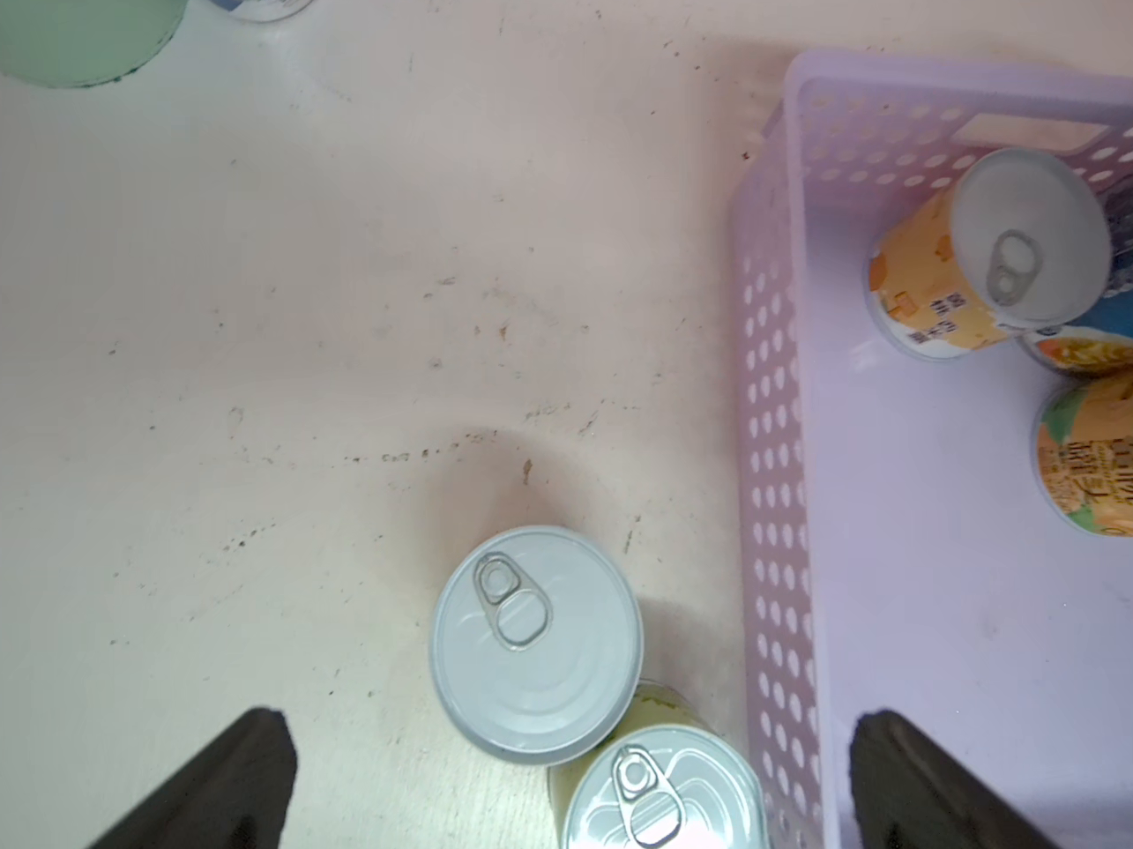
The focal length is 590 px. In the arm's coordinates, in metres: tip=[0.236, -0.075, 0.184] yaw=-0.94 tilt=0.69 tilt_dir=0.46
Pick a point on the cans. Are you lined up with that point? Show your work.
Cans: at (991, 255)
Where the gripper would land, going straight down: (524, 634)
Offset right in the picture ≈ 0.196 m
Offset up in the picture ≈ 0.140 m
Picture right, in the arm's axes = (cos(yaw), sin(yaw)) = (cos(-0.94), sin(-0.94)) = (0.590, -0.808)
Picture up, in the arm's axes = (-sin(yaw), cos(yaw)) = (0.808, 0.590)
Move = offset right · picture right + offset up · picture up = 0.196 · (0.590, -0.808) + 0.140 · (0.808, 0.590) = (0.229, -0.076) m
Goal = tip + move = (0.236, -0.075) + (0.229, -0.076) = (0.465, -0.151) m
Distance to move = √(0.229² + (-0.076)²) = 0.241 m
Lined up (within 0.02 m)? 0.241 ≥ 0.02, so no
